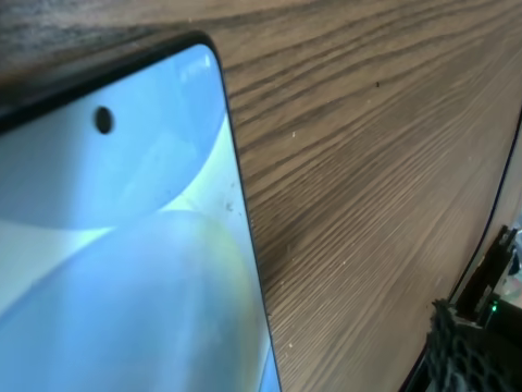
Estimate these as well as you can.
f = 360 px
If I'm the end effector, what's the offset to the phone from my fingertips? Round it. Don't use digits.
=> left four centimetres, then up two centimetres, then back two centimetres
